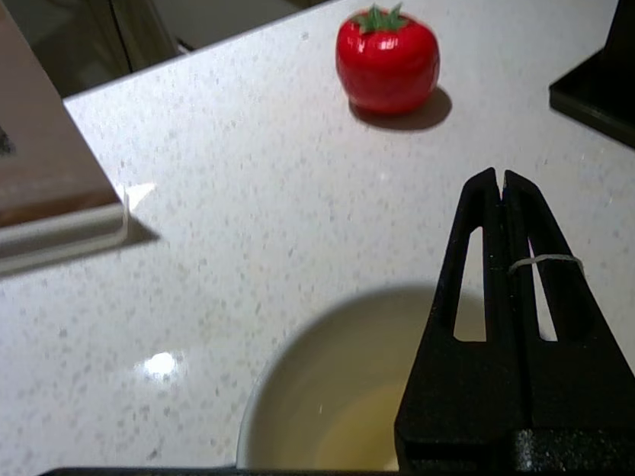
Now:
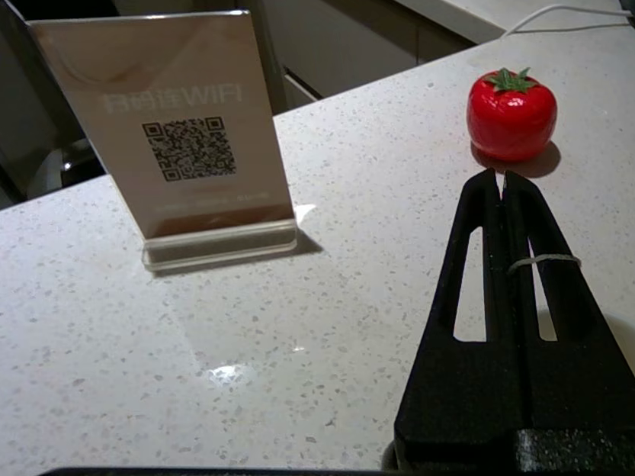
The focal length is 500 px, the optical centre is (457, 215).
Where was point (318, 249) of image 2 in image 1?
[154, 237]
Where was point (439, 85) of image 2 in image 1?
[315, 36]
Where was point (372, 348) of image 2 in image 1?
[215, 351]
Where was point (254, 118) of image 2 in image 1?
[21, 80]
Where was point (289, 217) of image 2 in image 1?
[113, 201]
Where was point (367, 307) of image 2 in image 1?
[211, 302]
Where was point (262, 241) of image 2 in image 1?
[78, 235]
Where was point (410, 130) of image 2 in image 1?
[277, 89]
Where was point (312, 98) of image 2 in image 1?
hidden
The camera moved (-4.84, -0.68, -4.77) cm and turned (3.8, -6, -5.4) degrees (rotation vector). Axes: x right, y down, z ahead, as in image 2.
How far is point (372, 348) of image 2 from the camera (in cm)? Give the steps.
In image 1: (215, 351)
Lens distortion: small
Corrected for the turn = (215, 351) rotated by (-3.8, 6, 5.4) degrees = (260, 360)
Parallax in x = 260 - 372 = -112 px
Pixels from centre = 260 - 457 = -197 px
Depth = (focal length * move right - pixels from centre * move ahead) / parallax = (500 * (-4.84) - (-197) * (-4.77)) / (-112) = (-2420 - 939.69) / (-112) = -3359.69 / (-112) = 30.0 cm
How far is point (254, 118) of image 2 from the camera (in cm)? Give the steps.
In image 1: (21, 80)
Lens distortion: small
Corrected for the turn = (21, 80) rotated by (-3.8, 6, 5.4) degrees = (123, 90)
Parallax in x = 123 - 254 = -131 px
Pixels from centre = 123 - 457 = -334 px
Depth = (focal length * move right - pixels from centre * move ahead) / parallax = (500 * (-4.84) - (-334) * (-4.77)) / (-131) = (-2420 - 1593.18) / (-131) = -4013.18 / (-131) = 30.6 cm
